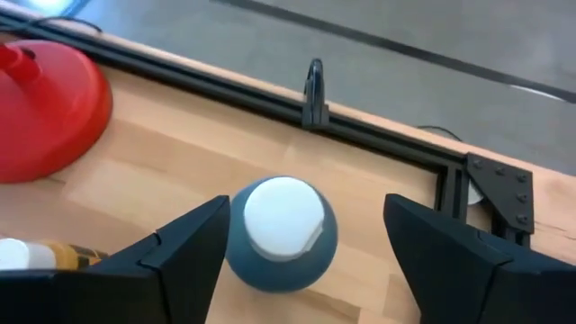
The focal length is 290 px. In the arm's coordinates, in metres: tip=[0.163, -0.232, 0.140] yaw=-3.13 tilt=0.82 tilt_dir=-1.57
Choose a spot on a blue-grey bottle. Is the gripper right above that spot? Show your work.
Blue-grey bottle: at (281, 235)
Where the gripper would land: (314, 208)
Error right in the image ≈ -0.012 m
Error up in the image ≈ -0.010 m
Image right, in the arm's axes = (cos(yaw), sin(yaw)) = (cos(-3.13), sin(-3.13)) = (-1.000, -0.012)
Image up, in the arm's axes = (-sin(yaw), cos(yaw)) = (0.012, -1.000)
Move = error right * image right + error up * image up = -0.012 * (-1.000, -0.012) + (-0.010) * (0.012, -1.000) = (0.012, 0.010) m
Goal = tip + move = (0.163, -0.232) + (0.012, 0.010) = (0.175, -0.222) m
Distance to move = sqrt(0.012^2 + 0.010^2) = 0.016 m
Lined up (within 0.02 m)? 0.016 < 0.02, so yes
